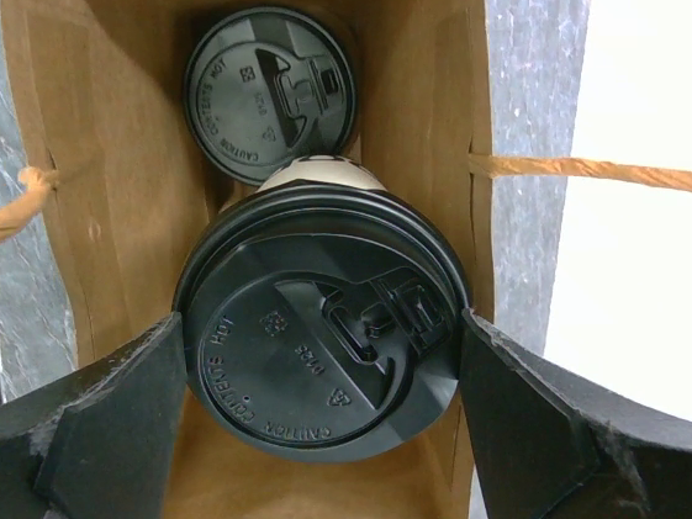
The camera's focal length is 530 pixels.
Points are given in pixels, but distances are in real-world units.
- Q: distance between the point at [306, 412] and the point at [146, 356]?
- 5.6 cm.
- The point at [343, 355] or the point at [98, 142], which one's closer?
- The point at [343, 355].
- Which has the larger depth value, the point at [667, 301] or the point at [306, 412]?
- The point at [667, 301].
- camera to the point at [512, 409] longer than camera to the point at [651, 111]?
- No.
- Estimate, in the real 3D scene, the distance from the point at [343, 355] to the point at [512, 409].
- 5.1 cm.
